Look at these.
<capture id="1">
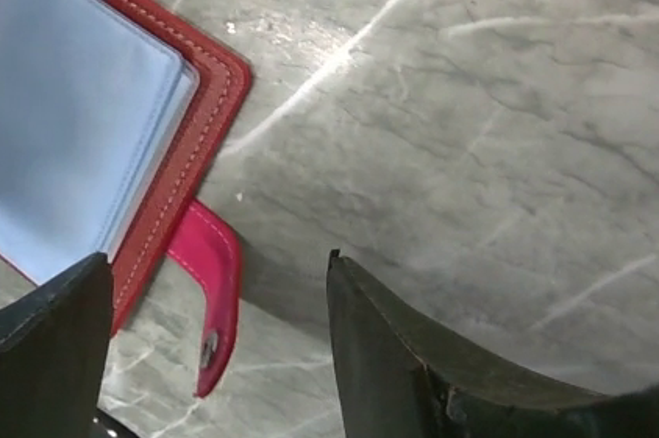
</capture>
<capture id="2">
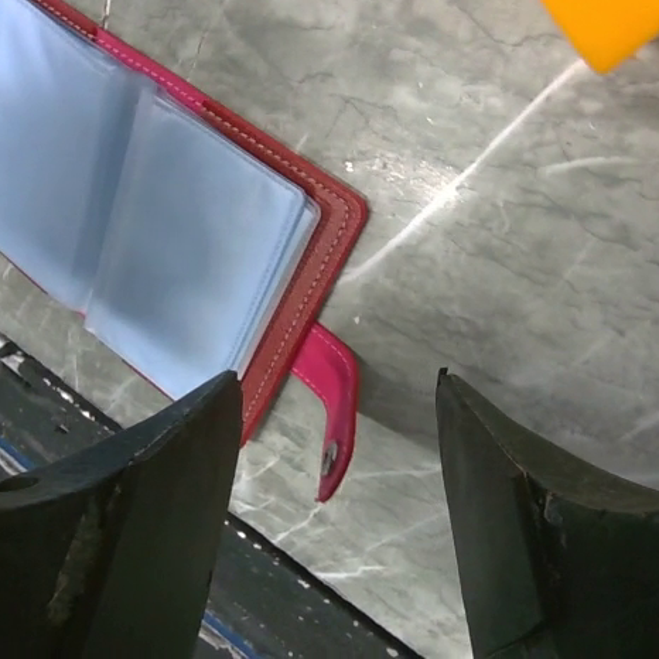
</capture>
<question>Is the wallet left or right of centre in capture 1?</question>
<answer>left</answer>
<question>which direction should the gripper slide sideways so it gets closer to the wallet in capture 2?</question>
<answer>left</answer>
